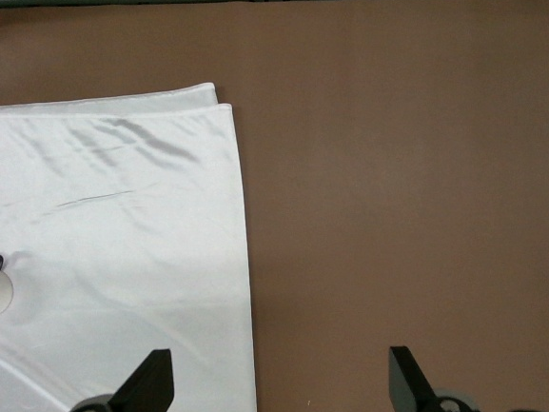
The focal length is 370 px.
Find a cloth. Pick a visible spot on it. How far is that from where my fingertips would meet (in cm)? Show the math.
Where the fingertips would meet: pixel (282, 352), depth ≈ 16.4 cm
Cloth: pixel (124, 245), depth ≈ 63.5 cm
Ahead = object depth - fingertip depth = 63.5 - 16.4 = 47.1 cm
Right of the fingertips ≈ -30.6 cm
Down from the fingertips ≈ -1.2 cm
Total distance = sqrt(ahead^2 + right^2 + down^2) = sqrt(47.1^2 + (-30.6)^2 + (-1.2)^2) = 56.2 cm
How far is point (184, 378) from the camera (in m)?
0.64
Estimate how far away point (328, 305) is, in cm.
64.2
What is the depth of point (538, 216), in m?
0.64
